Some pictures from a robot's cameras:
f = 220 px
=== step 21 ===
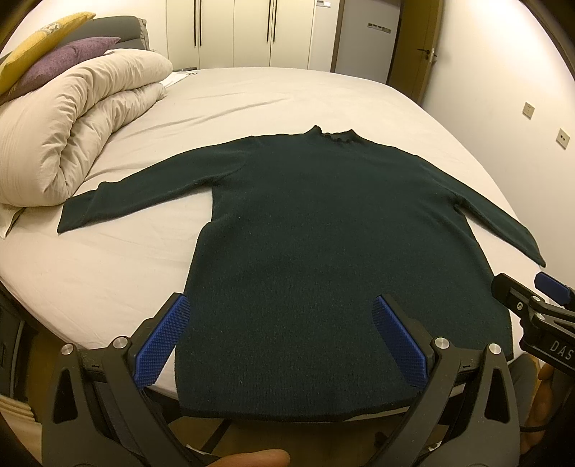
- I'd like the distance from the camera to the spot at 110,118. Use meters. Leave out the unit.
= 0.548
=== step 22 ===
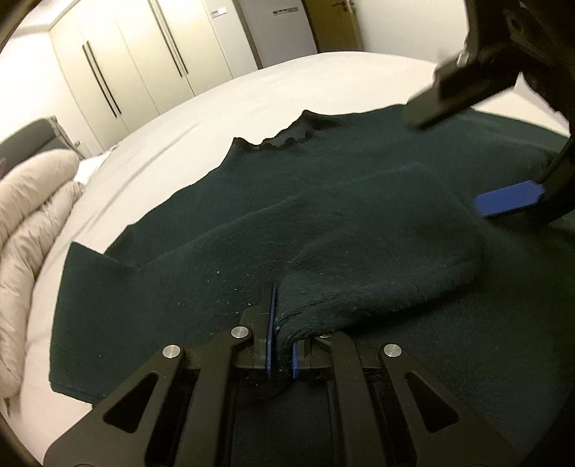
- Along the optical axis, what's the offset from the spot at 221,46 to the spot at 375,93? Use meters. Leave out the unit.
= -1.191
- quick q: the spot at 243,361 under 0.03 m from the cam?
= No
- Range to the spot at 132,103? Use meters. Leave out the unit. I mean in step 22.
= 1.616
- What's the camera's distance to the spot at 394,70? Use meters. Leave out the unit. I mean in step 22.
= 0.503
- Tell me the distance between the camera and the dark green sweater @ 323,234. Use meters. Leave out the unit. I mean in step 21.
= 0.338
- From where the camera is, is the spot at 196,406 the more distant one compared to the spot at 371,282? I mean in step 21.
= No
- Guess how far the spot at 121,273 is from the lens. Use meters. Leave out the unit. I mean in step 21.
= 0.290
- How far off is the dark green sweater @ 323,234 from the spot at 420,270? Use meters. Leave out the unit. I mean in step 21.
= 0.172
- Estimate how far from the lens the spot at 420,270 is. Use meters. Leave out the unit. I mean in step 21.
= 0.302
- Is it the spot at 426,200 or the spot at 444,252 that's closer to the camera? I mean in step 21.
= spot at 444,252
